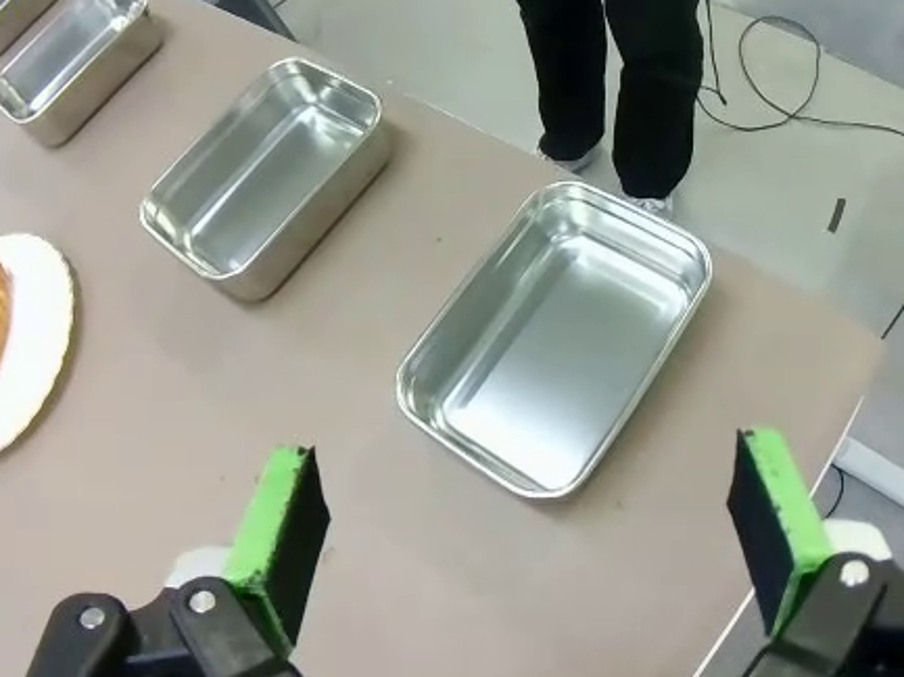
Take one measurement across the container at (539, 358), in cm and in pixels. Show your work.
Real span ~ 13.1 cm
Edges: (472, 274), (643, 393)
Apparent span = sqrt((643 - 472)**2 + (393 - 274)**2) = 208 px
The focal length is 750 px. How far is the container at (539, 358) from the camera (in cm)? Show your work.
Distance from the camera = focal length * real span / apparent span = 750 * 13.1 / 208 = 47.2 cm
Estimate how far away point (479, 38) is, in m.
1.923
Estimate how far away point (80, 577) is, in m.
0.453
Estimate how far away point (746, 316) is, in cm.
47.3
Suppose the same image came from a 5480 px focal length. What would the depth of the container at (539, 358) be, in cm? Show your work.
Distance from the camera = focal length * real span / apparent span = 5480 * 13.1 / 208 = 345.1 cm
